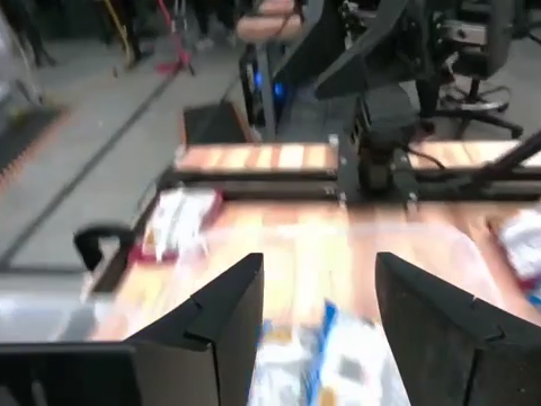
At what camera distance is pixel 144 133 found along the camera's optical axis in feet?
8.950

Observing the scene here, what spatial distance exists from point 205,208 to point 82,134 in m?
2.653

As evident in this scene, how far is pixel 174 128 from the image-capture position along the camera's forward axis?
2736 mm

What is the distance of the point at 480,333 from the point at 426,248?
1.446 ft

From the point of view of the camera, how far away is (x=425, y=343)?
0.073 metres

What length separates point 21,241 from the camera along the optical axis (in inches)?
74.00

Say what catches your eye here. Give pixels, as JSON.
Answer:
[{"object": "blue packets", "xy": [310, 360]}]

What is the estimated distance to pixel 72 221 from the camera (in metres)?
1.968

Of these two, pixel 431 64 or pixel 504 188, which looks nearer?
pixel 431 64

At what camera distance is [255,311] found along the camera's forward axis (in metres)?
0.090

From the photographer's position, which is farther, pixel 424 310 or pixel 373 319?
pixel 373 319

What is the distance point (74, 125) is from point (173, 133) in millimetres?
913

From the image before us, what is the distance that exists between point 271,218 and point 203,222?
0.332 feet

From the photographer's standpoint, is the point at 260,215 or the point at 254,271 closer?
the point at 254,271

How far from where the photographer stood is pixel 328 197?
55.0 centimetres

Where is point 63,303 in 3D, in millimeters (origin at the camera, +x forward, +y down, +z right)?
(292, 80, -164)

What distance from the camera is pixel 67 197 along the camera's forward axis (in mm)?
2156

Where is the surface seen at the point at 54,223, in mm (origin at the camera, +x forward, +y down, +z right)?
(1970, 111, -1145)
